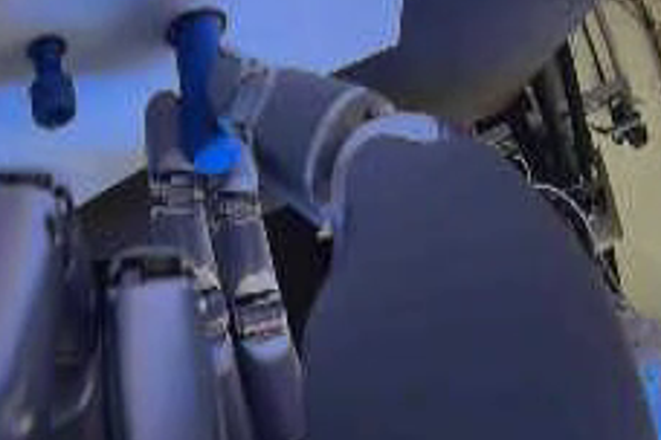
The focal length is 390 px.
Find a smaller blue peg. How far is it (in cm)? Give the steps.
Position in the image: (53, 76)
Opposite edges: (49, 35), (55, 128)
Size in pixels = sqrt((55 - 49)**2 + (128 - 35)**2) = 93 px
Real size ~ 2.4 cm
Distance = focal length * real size / size in pixels = 390 * 2.4 / 93 = 10.1 cm
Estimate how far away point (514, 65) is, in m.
0.358
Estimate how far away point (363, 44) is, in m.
0.207
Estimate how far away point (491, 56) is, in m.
0.306
